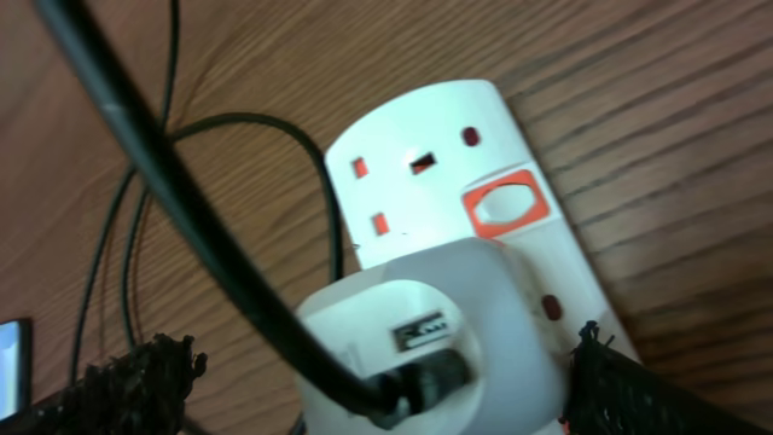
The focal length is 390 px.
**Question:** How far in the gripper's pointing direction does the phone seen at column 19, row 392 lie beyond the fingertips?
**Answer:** Still 0.148 meters.

